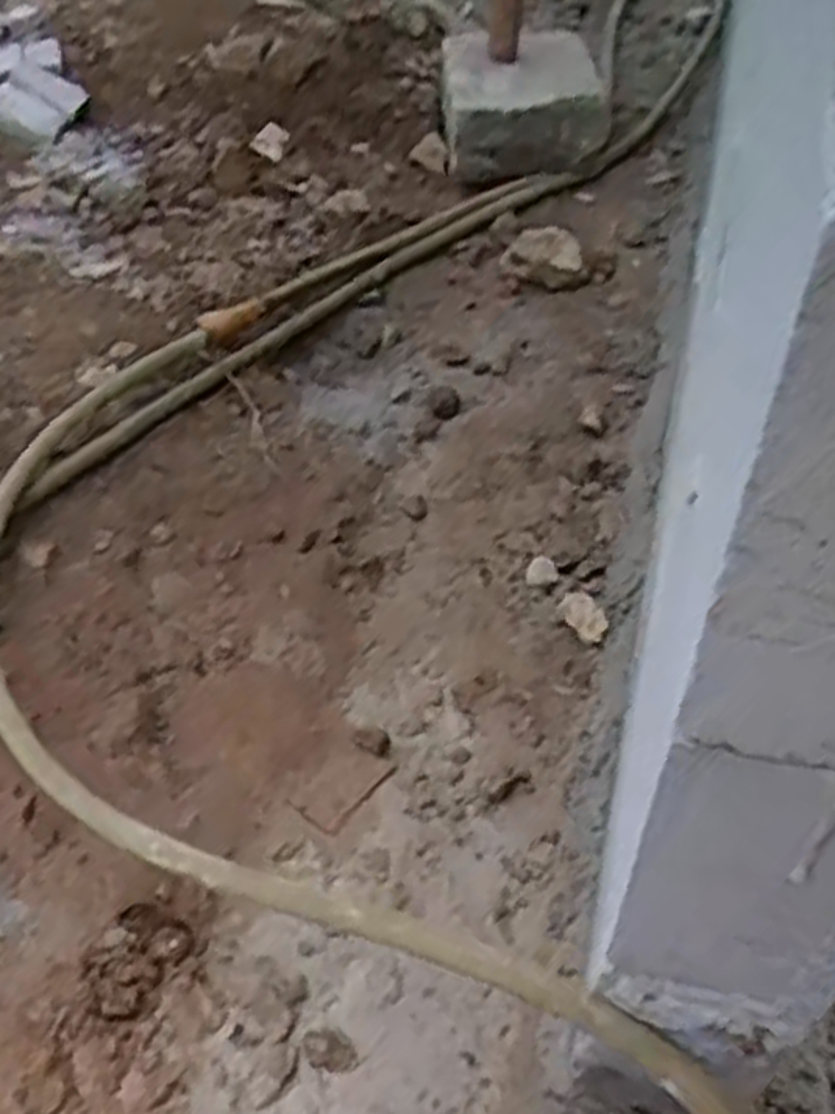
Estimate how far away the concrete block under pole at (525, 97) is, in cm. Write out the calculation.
Edge pixels: (441, 107), (610, 107)
Real size ≈ 22.1 cm
Size in pixels = 610 - 441 = 169 px
Focal length ≈ 1100 px
Depth = focal length · real size / size in pixels = 1100 · 22.1 / 169 = 143.8 cm
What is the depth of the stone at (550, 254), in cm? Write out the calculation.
Edge pixels: (501, 264), (586, 265)
Real size ≈ 10.1 cm
Size in pixels = √((586 - 501)² + (265 - 264)²) = 85 px
Depth = focal length · real size / size in pixels = 1100 · 10.1 / 85 = 130.7 cm
